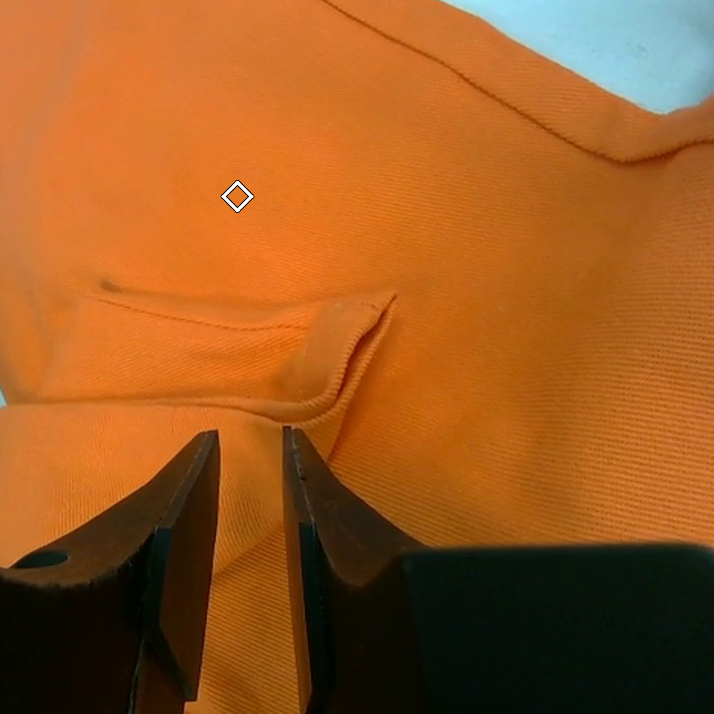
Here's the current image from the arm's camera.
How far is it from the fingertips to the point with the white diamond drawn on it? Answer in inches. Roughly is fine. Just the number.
5
